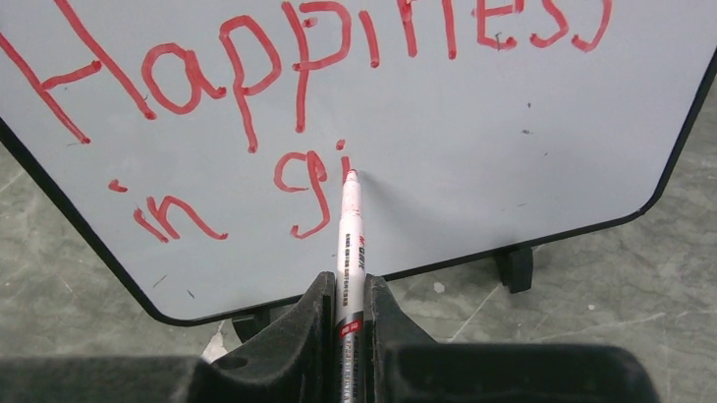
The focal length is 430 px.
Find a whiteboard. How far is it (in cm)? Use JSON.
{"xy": [500, 107], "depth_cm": 18.8}
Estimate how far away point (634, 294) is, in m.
0.270
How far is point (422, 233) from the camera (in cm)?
22.9
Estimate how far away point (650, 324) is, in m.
0.266
